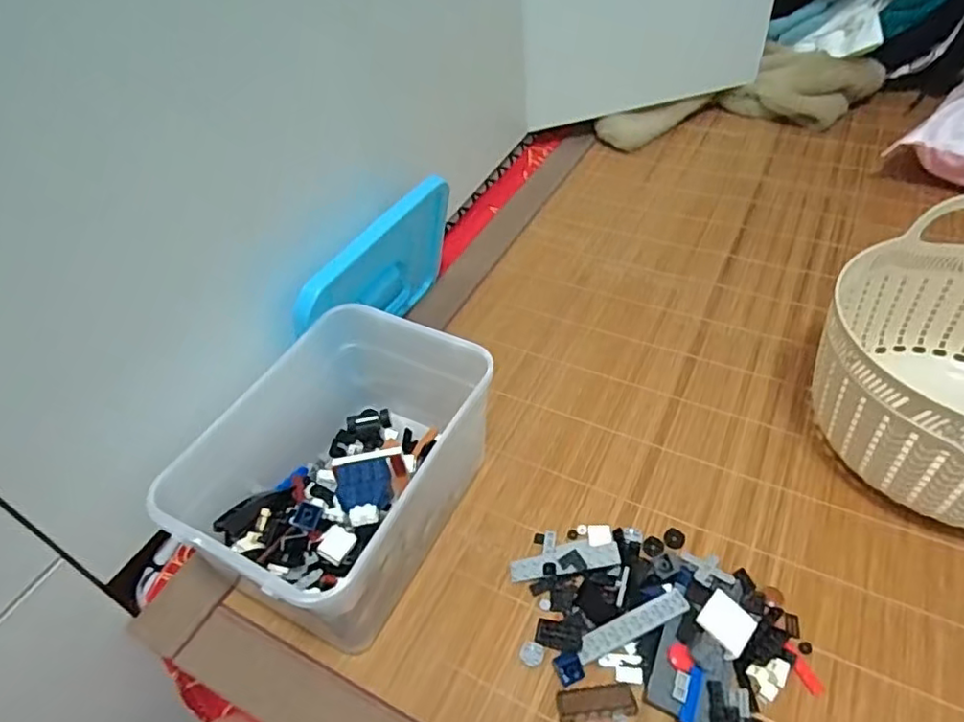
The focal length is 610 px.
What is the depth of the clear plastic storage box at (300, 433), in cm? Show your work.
Edge pixels: (422, 324), (252, 596)
Physical span ≈ 23.7 cm
Span in the image = √((422 − 252)² + (596 − 324)²) = 321 px
Distance = focal length × physical span ÷ span in the image = 610 × 23.7 ÷ 321 = 45.0 cm
